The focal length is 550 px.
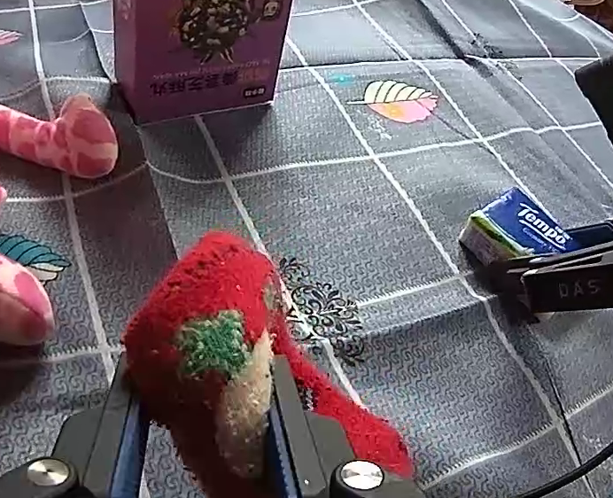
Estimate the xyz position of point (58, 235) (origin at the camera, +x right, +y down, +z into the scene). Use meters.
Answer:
(-0.131, -0.007, 0.267)

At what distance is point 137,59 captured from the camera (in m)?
0.300

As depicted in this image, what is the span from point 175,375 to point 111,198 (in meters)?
0.217

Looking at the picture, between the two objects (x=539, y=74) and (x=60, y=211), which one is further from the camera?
(x=539, y=74)

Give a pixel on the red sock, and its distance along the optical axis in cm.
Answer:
[248,361], 10.2 cm

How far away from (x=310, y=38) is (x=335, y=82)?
7.4cm

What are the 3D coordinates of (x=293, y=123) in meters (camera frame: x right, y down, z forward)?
(-0.008, -0.086, 0.368)

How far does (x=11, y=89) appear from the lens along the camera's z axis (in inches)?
13.00

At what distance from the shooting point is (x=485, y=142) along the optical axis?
0.410 m

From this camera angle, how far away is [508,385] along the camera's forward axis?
0.266m

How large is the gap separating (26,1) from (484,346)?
519 millimetres

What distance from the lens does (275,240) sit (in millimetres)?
300

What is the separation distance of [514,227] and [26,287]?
26.3 cm

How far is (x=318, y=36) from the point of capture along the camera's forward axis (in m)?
0.461

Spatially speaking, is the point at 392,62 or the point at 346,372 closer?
the point at 346,372

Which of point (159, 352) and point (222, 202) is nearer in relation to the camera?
point (159, 352)

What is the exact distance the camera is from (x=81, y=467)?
0.251 feet

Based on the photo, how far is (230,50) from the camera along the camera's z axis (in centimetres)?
32.7
